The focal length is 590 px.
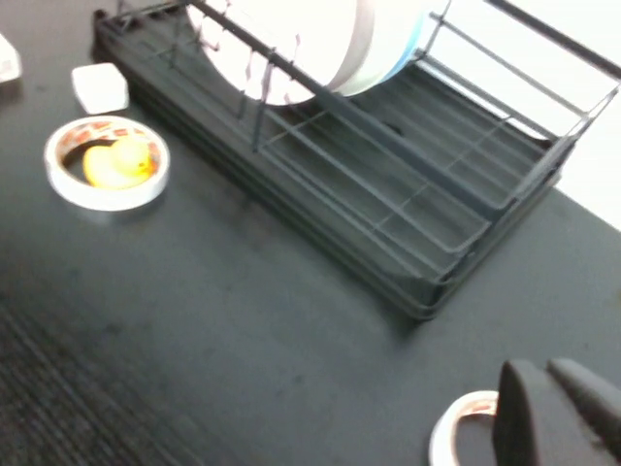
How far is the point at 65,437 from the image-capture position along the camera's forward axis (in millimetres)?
352

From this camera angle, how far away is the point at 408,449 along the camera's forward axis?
0.402 m

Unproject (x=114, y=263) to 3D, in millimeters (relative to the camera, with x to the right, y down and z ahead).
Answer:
(-144, 13, 437)

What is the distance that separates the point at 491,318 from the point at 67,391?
1.083 feet

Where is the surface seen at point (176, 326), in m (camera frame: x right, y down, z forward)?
(-0.094, 0.057, 0.416)

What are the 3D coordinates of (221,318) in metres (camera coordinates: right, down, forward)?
(-0.063, 0.053, 0.429)

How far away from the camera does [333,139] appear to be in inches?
22.57

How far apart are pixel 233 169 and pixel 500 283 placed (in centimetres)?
25.8

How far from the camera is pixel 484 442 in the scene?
0.418 meters

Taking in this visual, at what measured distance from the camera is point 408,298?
1.552ft

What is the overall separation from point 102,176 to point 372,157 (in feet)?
0.819

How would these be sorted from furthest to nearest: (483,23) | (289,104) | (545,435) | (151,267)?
(483,23) → (289,104) → (151,267) → (545,435)

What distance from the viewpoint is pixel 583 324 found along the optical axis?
51.8cm

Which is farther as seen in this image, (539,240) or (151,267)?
(539,240)

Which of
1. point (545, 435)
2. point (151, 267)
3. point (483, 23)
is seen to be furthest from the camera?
point (483, 23)

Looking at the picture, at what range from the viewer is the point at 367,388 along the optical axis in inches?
16.66

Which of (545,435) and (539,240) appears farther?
(539,240)

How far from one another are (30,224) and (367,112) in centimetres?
35.2

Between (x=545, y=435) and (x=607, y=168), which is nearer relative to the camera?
(x=545, y=435)

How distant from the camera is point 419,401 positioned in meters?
0.428

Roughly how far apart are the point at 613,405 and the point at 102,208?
0.427 metres

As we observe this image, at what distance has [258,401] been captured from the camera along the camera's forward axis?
1.301 ft

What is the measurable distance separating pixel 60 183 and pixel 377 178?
0.274 meters
